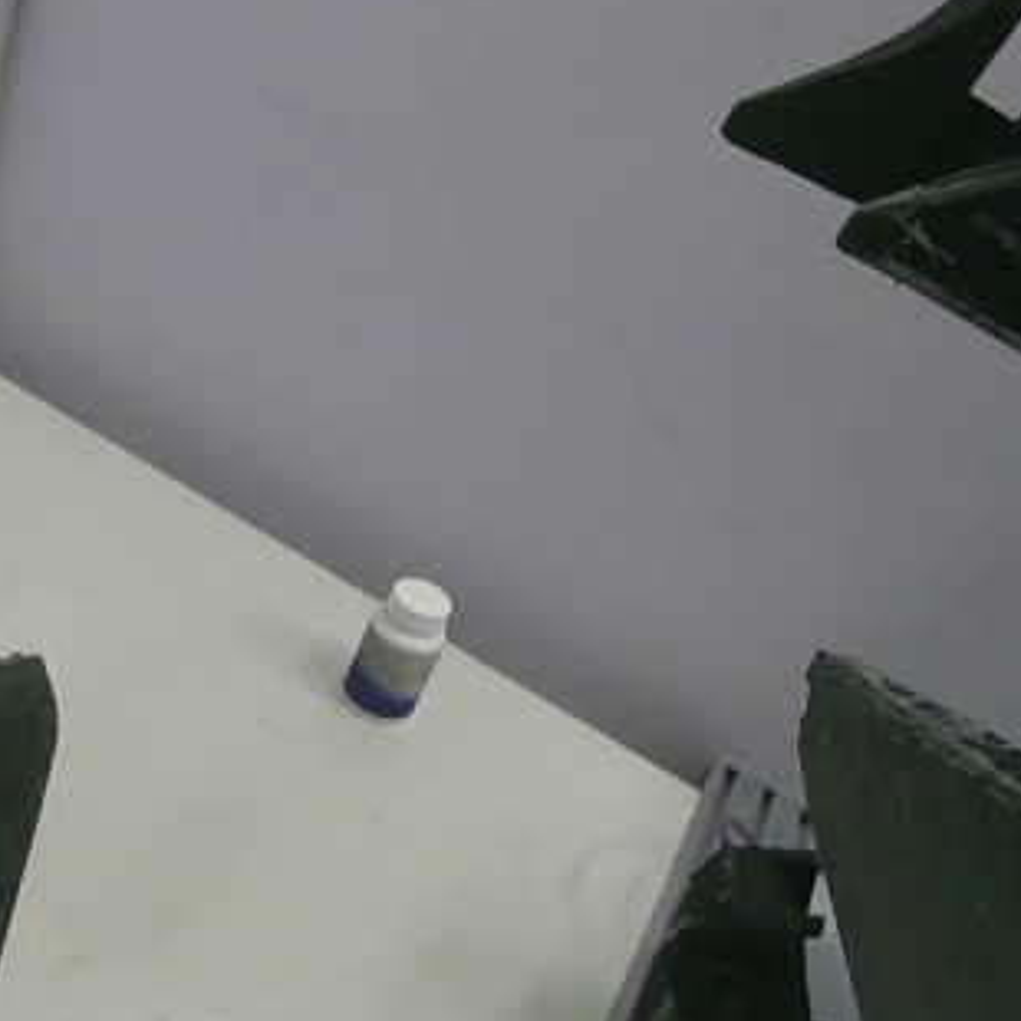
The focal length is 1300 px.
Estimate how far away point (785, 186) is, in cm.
79.7
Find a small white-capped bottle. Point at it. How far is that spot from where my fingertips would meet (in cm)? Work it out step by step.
Where the fingertips would meet: pixel (417, 677), depth ≈ 14.9 cm
Small white-capped bottle: pixel (403, 640), depth ≈ 80.4 cm
Forward = object depth − fingertip depth = 80.4 − 14.9 = 65.5 cm
Right of the fingertips ≈ -0.8 cm
Down from the fingertips ≈ 5.7 cm
Straight-line distance = √(forward² + right² + down²) = √(65.5² + (-0.8)² + 5.7²) = 65.8 cm
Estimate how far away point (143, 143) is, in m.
0.96
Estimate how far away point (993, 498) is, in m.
0.81
